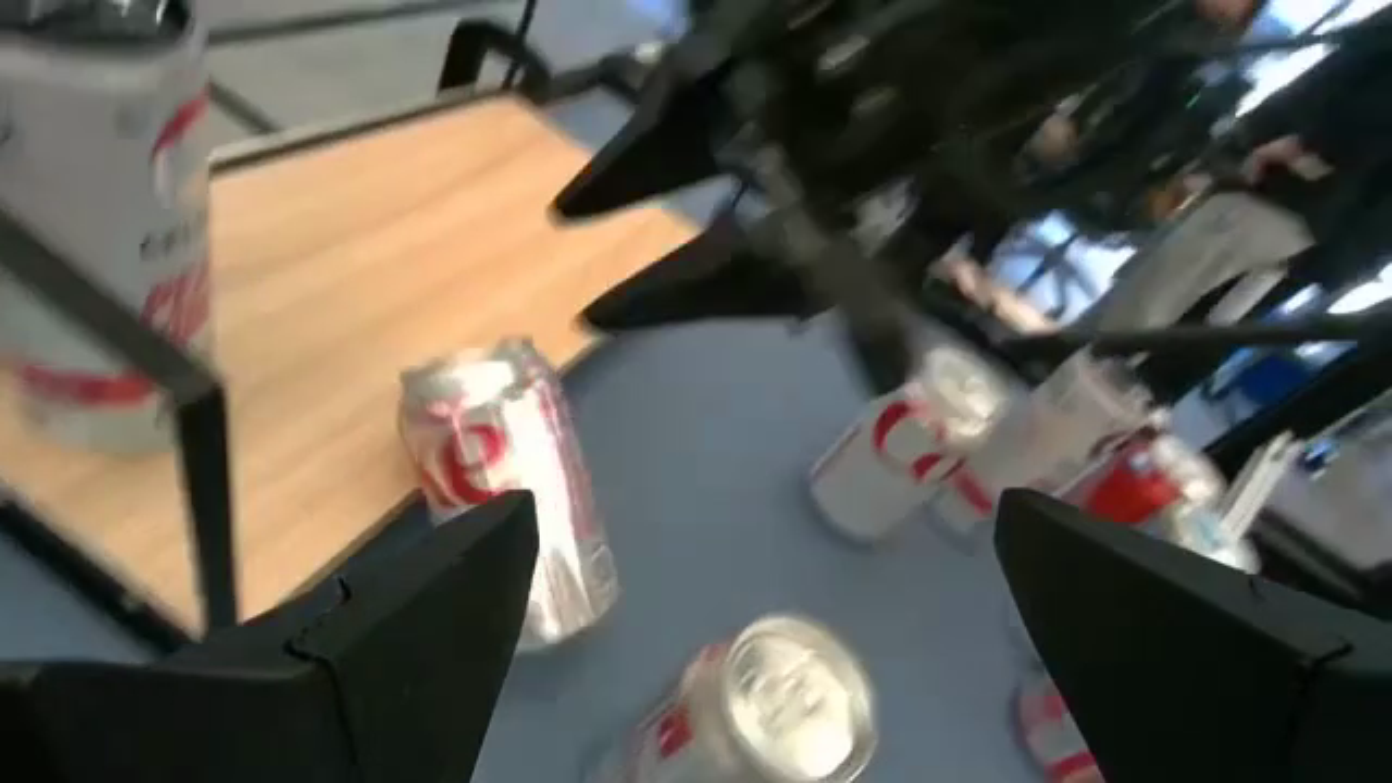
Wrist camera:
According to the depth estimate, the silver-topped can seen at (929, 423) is 39.5 centimetres from the camera.
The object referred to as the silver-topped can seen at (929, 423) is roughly 13.7 centimetres long.
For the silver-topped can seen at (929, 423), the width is 6.2 centimetres.
